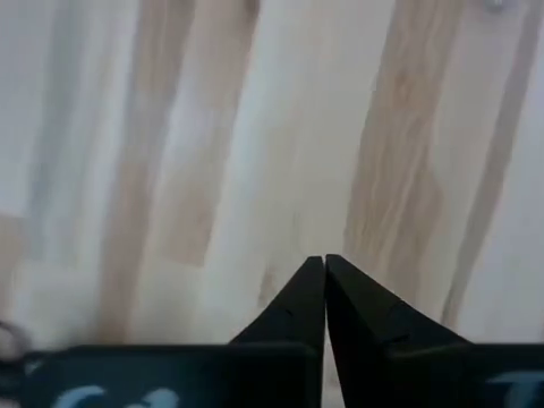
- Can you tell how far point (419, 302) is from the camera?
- 26.3cm
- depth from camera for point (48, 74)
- 25.6cm
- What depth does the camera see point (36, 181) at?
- 26.3cm
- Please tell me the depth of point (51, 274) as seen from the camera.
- 26.8cm
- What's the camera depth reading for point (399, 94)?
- 25.1cm
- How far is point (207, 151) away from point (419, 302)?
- 18.7cm
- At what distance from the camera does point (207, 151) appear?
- 25.8cm
